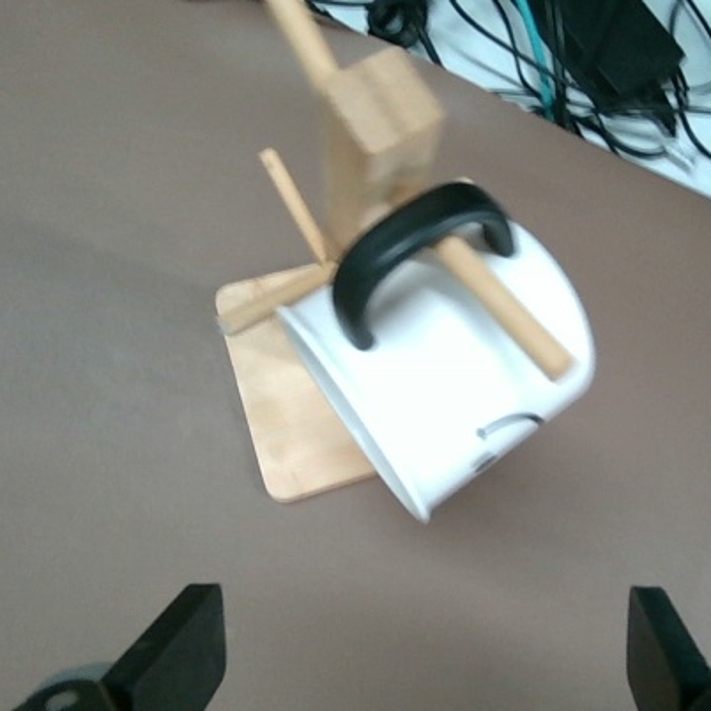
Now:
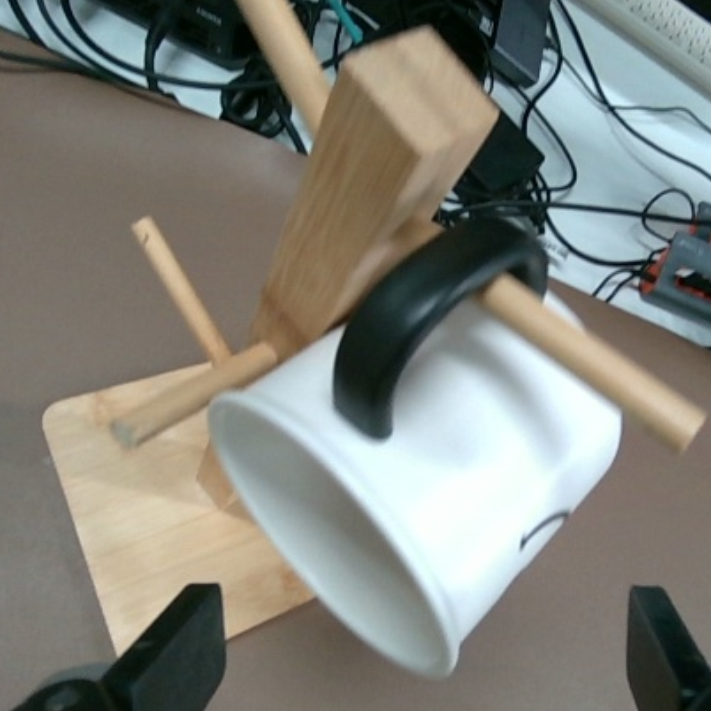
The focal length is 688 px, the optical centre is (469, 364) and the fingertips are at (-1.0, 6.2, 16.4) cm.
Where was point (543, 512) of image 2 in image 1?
[502, 413]
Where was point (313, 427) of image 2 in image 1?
[320, 336]
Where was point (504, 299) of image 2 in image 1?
[450, 253]
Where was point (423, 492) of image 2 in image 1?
[392, 390]
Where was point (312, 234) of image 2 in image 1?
[335, 192]
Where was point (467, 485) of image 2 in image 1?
[431, 387]
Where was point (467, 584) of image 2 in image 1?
[427, 460]
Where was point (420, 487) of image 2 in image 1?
[390, 386]
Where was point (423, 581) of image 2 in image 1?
[389, 460]
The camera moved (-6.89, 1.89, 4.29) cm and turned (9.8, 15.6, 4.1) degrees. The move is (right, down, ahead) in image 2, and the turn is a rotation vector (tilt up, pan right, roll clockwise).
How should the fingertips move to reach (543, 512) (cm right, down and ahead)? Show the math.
In image 1: (502, 413)
Lens distortion: small
Corrected for the turn = (502, 413) rotated by (-9.8, -15.6, -4.1) degrees = (318, 542)
Shift in x = 318 - 543 = -225 px
Pixels from centre = 318 - 469 = -151 px
Depth = (focal length × move right - pixels from centre × move ahead) / shift = (688 × (-6.89) - (-151) × 4.29) / (-225) = (-4740.32 - (-647.79)) / (-225) = -4092.53 / (-225) = 18.2 cm
Right of the camera = (x - centre x) × depth / focal length = (543 - 469) × 18.2 / 688 = 2.0 cm
Down from the camera = (y - centre y) × depth / focal length = (512 - 364) × 18.2 / 688 = 3.9 cm
Offset = (right, down, depth) - fingertips = (2.0, 3.9, 18.2) - (-1.0, 6.2, 16.4) = (3.0, -2.3, 1.8) cm
Would the fingertips close on that exact spot? no
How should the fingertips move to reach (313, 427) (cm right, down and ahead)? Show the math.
In image 1: (320, 336)
Lens distortion: small
Corrected for the turn = (320, 336) rotated by (-9.8, -15.6, -4.1) degrees = (106, 478)
Shift in x = 106 - 313 = -207 px
Pixels from centre = 106 - 469 = -363 px
Depth = (focal length × move right - pixels from centre × move ahead) / shift = (688 × (-6.89) - (-363) × 4.29) / (-207) = (-4740.32 - (-1557.27)) / (-207) = -3183.05 / (-207) = 15.4 cm
Right of the camera = (x - centre x) × depth / focal length = (313 - 469) × 15.4 / 688 = -3.5 cm
Down from the camera = (y - centre y) × depth / focal length = (427 - 364) × 15.4 / 688 = 1.4 cm
Offset = (right, down, depth) - fingertips = (-3.5, 1.4, 15.4) - (-1.0, 6.2, 16.4) = (-2.5, -4.8, -1.0) cm
Would the fingertips close on that exact spot? no
